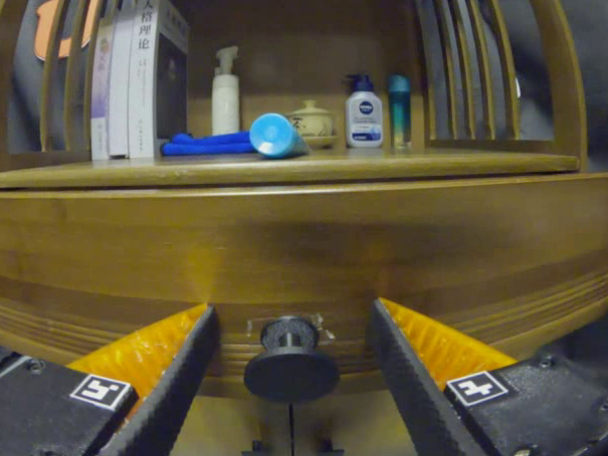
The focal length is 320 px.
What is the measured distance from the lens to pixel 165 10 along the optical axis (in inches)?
12.67

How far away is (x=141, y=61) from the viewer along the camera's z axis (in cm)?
33.2

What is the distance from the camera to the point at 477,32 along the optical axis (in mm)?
295

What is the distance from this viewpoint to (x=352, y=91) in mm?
498

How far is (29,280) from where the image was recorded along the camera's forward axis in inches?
5.48

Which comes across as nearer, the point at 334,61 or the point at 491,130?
the point at 491,130

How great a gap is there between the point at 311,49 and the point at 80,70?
38.2 cm

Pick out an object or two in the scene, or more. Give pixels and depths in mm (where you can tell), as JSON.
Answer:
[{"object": "small lidded jar", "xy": [313, 121], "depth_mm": 454}, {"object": "blue cloth", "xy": [206, 144], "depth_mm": 397}, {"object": "white pump bottle", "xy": [225, 91], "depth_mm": 461}, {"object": "drawer", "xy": [284, 257]}, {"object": "light blue tube", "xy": [276, 137]}, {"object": "slim teal bottle", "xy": [399, 110], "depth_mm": 505}]

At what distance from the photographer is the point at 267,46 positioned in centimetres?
47.3

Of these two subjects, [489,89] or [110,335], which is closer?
[110,335]

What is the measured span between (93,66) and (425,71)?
0.543 m

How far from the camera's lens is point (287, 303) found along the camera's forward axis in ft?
0.494

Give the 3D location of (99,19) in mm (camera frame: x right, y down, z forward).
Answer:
(-296, -327, 294)

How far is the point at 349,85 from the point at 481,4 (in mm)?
285

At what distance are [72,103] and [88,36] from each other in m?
0.130

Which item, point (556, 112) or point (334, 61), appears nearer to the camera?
point (556, 112)

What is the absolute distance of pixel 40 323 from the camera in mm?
148

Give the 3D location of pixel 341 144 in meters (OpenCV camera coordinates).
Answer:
(0.064, -0.161, 0.529)
